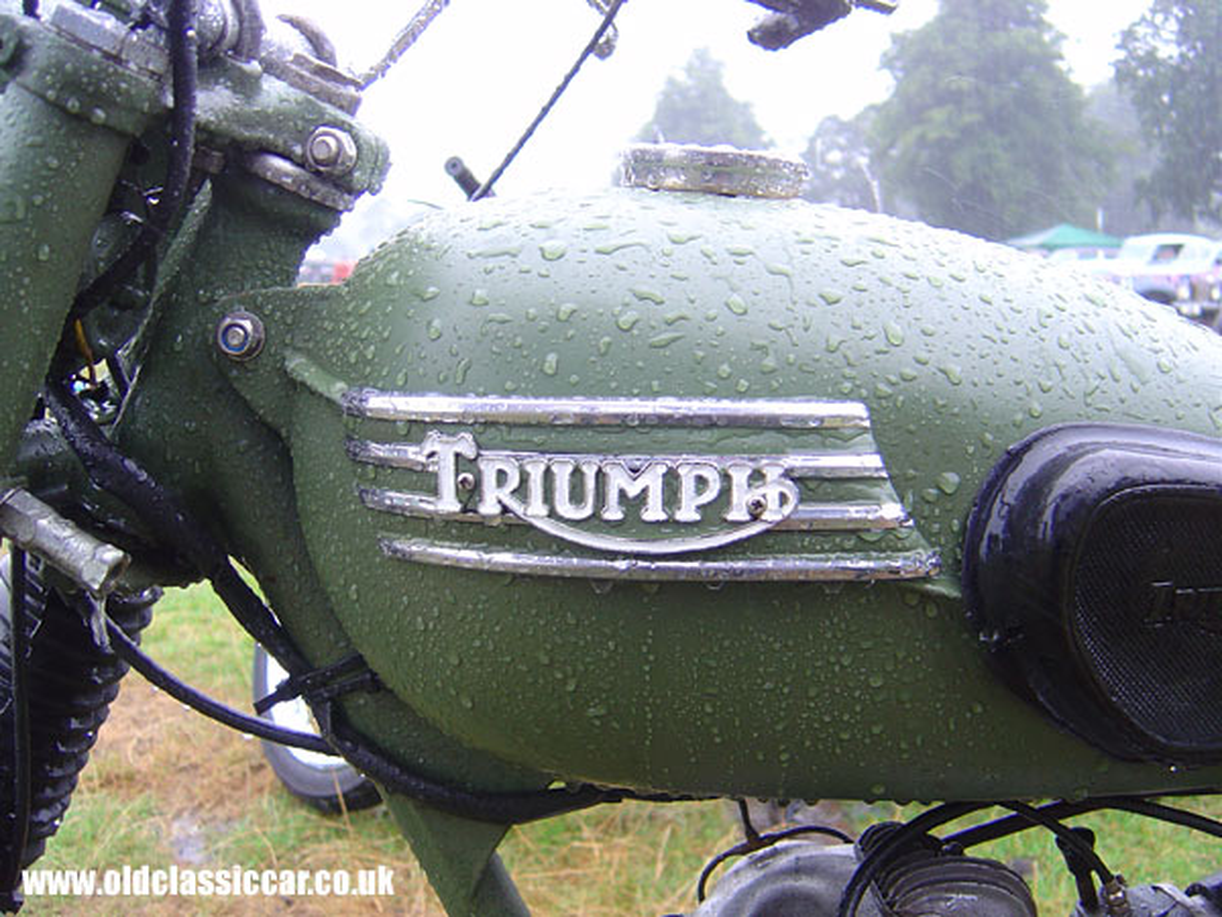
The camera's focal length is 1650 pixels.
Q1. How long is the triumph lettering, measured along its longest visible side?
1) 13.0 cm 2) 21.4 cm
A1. 1

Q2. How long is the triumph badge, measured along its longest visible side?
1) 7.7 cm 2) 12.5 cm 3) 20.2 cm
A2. 3

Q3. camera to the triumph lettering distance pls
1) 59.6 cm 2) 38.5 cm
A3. 1

